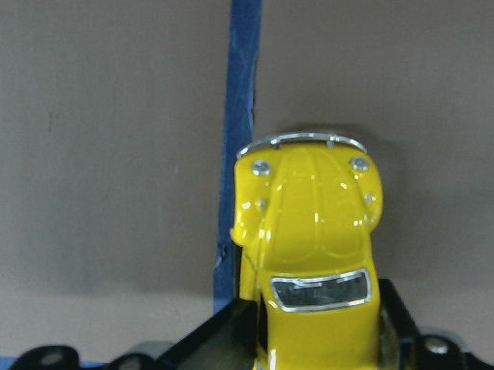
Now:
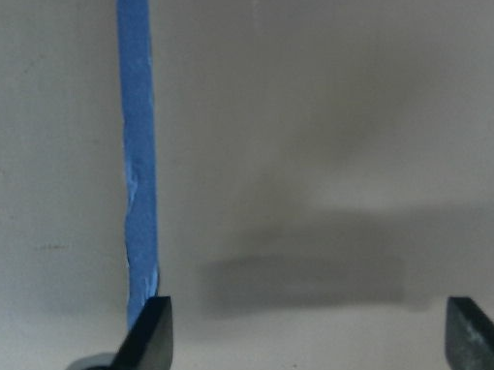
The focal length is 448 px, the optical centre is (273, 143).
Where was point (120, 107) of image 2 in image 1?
out of view
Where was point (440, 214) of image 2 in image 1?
out of view
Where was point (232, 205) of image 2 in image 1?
out of view
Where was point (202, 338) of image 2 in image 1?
out of view
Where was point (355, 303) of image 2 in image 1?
out of view
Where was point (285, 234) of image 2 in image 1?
out of view
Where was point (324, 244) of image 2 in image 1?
out of view
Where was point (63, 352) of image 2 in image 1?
out of view
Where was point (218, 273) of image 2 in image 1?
out of view
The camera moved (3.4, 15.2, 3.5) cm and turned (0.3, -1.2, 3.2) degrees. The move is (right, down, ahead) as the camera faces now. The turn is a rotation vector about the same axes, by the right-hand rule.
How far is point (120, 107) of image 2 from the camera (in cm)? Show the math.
In image 1: out of view, so can't triangulate
Depth: about 14.5 cm
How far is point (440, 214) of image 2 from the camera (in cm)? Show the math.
In image 1: out of view, so can't triangulate
Depth: about 15.9 cm
